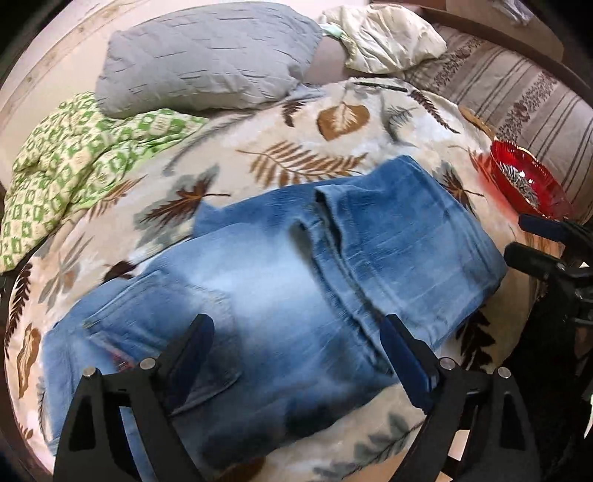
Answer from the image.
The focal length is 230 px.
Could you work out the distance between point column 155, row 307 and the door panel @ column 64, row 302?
No door panel in view.
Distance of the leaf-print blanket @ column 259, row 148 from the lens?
32.8 cm.
